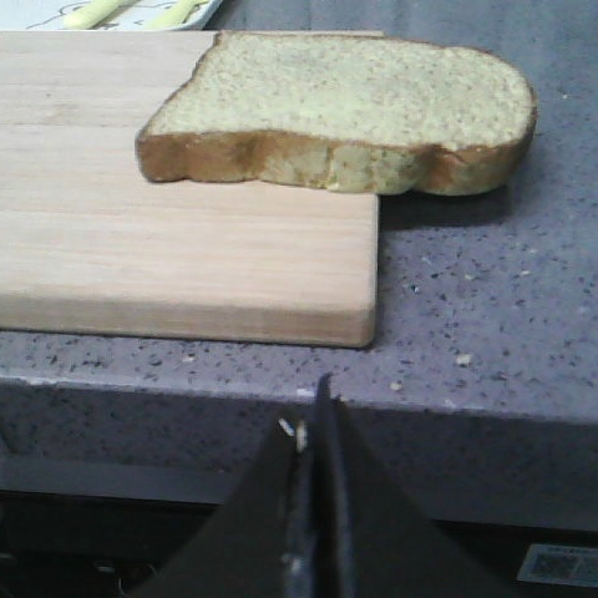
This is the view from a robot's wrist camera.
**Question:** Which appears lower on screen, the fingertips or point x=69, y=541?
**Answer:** point x=69, y=541

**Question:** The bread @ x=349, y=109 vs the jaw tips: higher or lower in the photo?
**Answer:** higher

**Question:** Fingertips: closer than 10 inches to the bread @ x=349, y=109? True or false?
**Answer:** true

